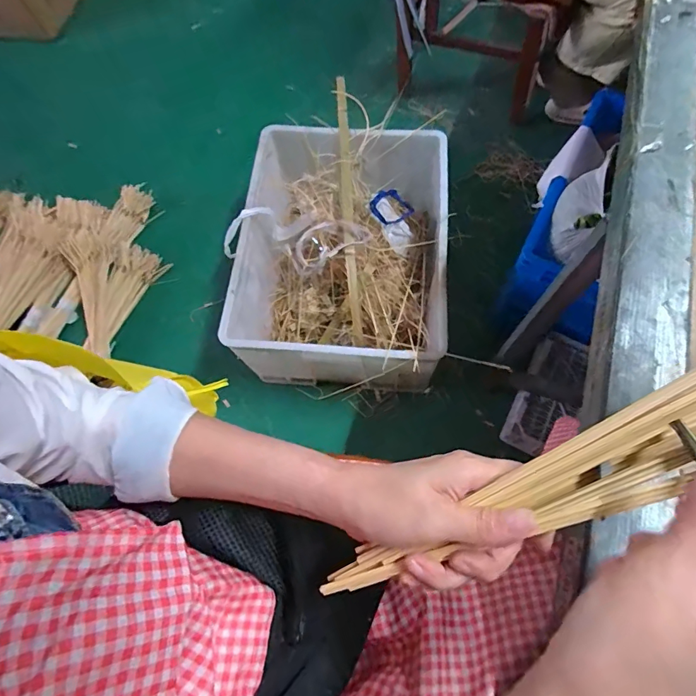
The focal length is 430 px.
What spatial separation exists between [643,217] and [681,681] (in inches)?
13.71

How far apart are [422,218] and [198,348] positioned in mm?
672

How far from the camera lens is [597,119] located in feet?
2.915

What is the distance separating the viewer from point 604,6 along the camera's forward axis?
33.65 inches

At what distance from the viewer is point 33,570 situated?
0.173m

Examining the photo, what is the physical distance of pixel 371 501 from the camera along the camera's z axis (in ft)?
0.824

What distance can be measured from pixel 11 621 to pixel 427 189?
1061mm

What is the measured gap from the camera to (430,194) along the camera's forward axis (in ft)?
3.473

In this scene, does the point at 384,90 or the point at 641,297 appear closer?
the point at 641,297

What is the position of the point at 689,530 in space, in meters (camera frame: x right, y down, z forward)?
(0.143, 0.076, 0.176)

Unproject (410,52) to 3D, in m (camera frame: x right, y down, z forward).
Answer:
(0.189, -0.892, 1.243)

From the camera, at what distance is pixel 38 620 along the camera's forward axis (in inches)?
6.88

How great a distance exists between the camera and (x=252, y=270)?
900 millimetres

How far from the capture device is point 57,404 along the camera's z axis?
0.282 metres

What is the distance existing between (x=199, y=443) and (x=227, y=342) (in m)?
0.491

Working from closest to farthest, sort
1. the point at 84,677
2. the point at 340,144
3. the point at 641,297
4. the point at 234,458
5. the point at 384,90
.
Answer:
1. the point at 84,677
2. the point at 234,458
3. the point at 641,297
4. the point at 340,144
5. the point at 384,90

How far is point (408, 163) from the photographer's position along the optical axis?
0.981m

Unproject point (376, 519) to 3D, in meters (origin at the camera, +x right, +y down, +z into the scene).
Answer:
(0.017, 0.097, 0.249)

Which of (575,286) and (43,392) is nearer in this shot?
(43,392)

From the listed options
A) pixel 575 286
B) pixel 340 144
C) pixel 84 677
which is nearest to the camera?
pixel 84 677

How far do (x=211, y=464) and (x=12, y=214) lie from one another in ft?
4.146

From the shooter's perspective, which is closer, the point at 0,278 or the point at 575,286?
the point at 575,286

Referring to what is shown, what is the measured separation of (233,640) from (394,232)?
806 millimetres
